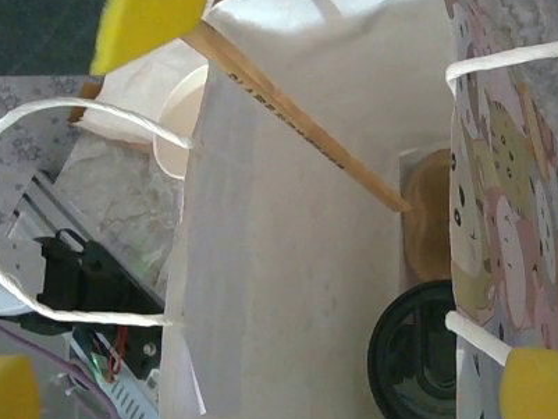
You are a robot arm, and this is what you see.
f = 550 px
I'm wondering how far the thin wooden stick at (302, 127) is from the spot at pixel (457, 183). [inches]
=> 3.4
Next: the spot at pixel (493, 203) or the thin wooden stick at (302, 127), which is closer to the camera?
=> spot at pixel (493, 203)
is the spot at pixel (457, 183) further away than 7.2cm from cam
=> yes
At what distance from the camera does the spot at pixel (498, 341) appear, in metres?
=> 0.142
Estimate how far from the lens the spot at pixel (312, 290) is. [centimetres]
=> 30.9
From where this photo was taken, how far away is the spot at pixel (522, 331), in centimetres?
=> 19.9
